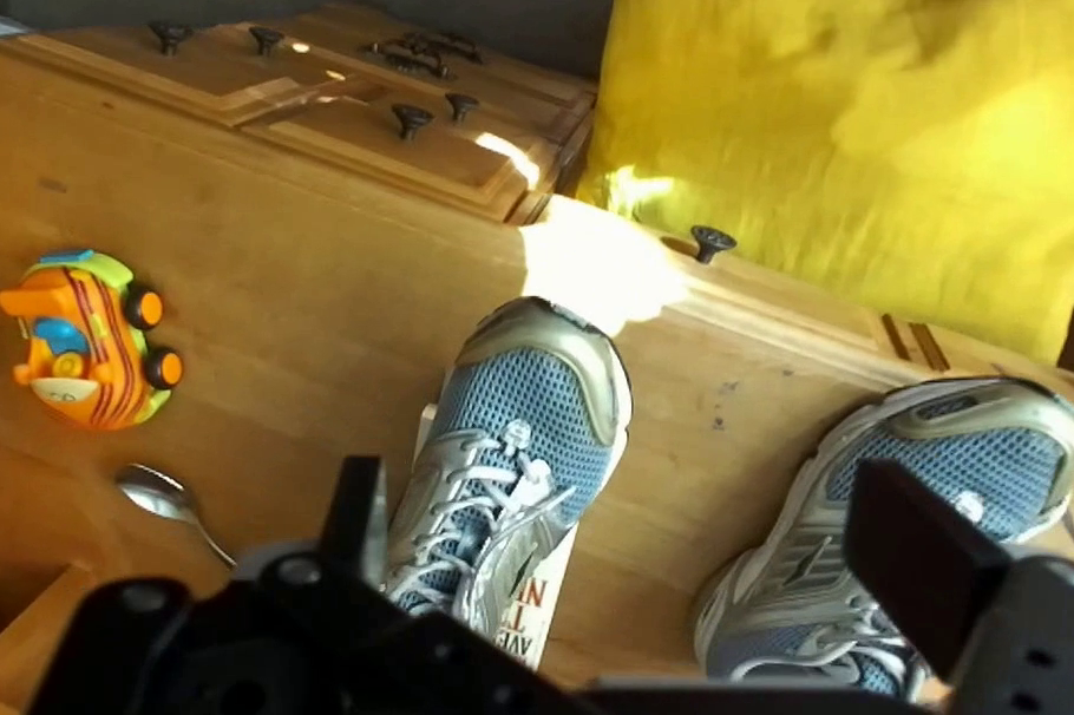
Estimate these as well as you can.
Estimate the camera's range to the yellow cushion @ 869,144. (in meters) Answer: Around 0.620 meters.
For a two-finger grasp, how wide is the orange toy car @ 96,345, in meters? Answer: 0.085 meters
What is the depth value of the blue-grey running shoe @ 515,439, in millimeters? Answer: 436 millimeters, roughly.
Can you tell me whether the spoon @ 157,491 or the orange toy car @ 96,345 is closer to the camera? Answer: The orange toy car sits closer.
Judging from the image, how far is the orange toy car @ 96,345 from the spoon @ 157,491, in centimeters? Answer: Straight line: 13.4 centimeters.
